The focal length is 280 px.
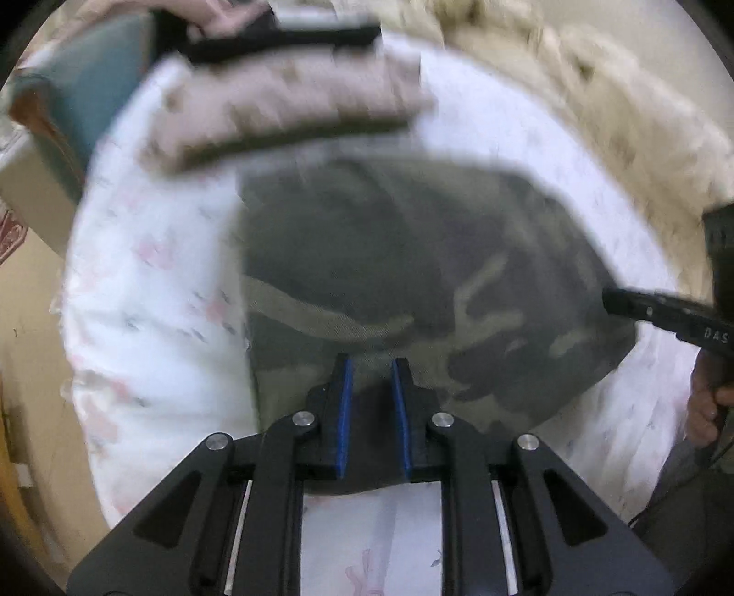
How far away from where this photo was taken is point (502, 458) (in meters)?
0.07

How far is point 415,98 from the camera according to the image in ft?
0.93

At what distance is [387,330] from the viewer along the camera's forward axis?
5.96 inches

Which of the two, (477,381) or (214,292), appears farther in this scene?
(214,292)

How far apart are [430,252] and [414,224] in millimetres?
23

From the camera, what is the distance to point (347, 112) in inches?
10.45

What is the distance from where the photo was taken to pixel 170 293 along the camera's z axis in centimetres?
18.6

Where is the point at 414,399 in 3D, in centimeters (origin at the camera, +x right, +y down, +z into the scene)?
(1.6, 3.6, 9.2)

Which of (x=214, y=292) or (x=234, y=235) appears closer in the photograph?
(x=214, y=292)

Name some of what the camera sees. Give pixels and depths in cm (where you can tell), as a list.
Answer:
- beige blanket [597, 92]
- folded pinkish-beige garment [285, 115]: 24.3 cm
- white flowered bedsheet [152, 284]: 18.4 cm

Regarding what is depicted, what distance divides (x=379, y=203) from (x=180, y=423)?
0.649 ft

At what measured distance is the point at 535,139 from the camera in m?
0.38

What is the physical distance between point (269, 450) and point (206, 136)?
0.29 m

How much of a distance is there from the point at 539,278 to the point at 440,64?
0.59 m

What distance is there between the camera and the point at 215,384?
0.530 ft

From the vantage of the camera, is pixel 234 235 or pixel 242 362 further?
pixel 234 235

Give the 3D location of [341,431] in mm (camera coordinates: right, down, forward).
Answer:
(-8, 40, 76)

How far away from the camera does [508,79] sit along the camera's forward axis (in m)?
0.52
